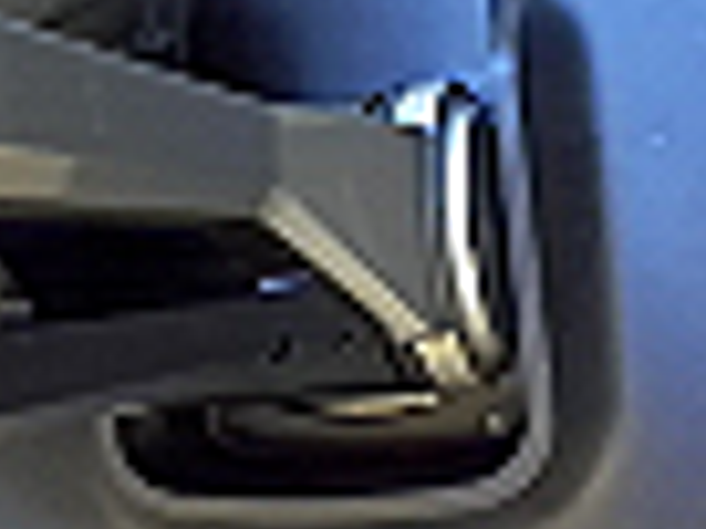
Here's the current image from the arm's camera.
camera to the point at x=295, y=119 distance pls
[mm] 271 millimeters
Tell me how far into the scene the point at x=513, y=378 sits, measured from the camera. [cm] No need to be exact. 36 centimeters
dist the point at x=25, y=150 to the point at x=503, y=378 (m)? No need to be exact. 0.22 meters
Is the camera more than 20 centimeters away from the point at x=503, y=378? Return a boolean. True
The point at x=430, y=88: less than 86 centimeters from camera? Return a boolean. True
